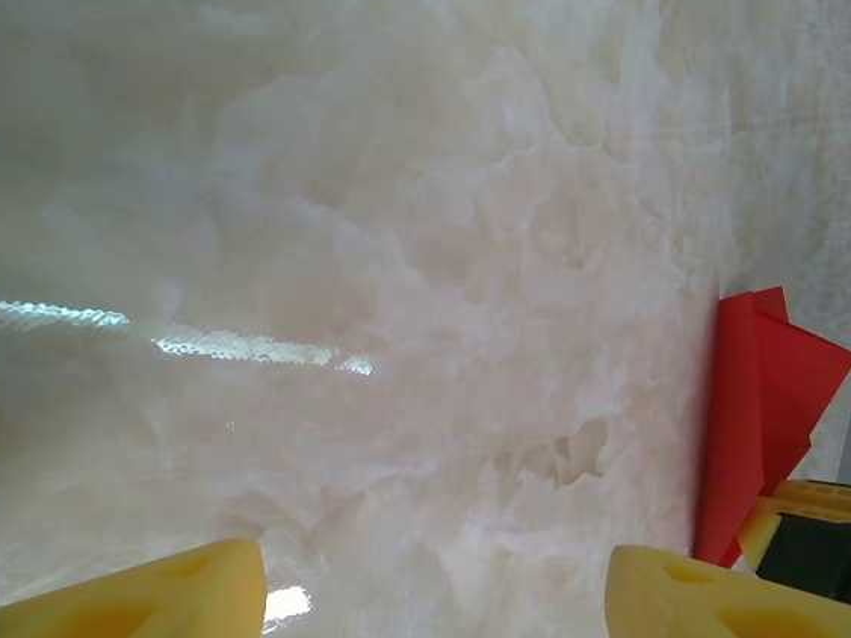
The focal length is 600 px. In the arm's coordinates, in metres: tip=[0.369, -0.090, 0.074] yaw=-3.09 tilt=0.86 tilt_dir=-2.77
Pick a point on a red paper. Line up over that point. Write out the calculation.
Red paper: at (779, 375)
Spot straight below the gripper: (240, 467)
Gap right in the image ≈ 0.303 m
Gap up in the image ≈ -0.029 m (as if seen from straight overhead; perspective puts the point's pixel above the landing spot)
Image right, in the arm's axes = (cos(yaw), sin(yaw)) = (cos(-3.09), sin(-3.09)) = (-0.999, -0.052)
Image up, in the arm's axes = (-sin(yaw), cos(yaw)) = (0.052, -0.999)
Move = gap right * image right + gap up * image up = 0.303 * (-0.999, -0.052) + (-0.029) * (0.052, -0.999) = (-0.304, 0.013) m
Target = tip + move = (0.369, -0.090) + (-0.304, 0.013) = (0.065, -0.077) m
Length of the move = sqrt((-0.304)^2 + 0.013^2) = 0.304 m
Lined up before the move (within 0.02 m)? 0.304 >= 0.02, so no
